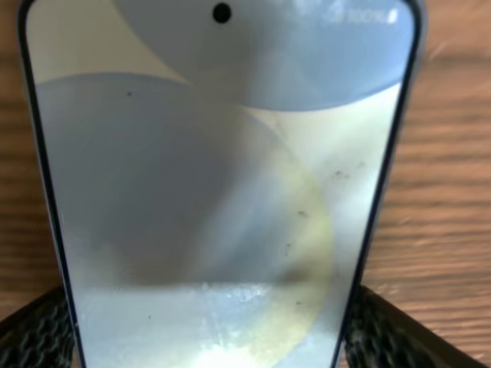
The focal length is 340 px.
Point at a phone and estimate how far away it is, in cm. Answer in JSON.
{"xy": [216, 104], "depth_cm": 6.6}
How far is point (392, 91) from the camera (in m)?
0.068
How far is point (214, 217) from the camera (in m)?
0.076
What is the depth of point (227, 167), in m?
0.071
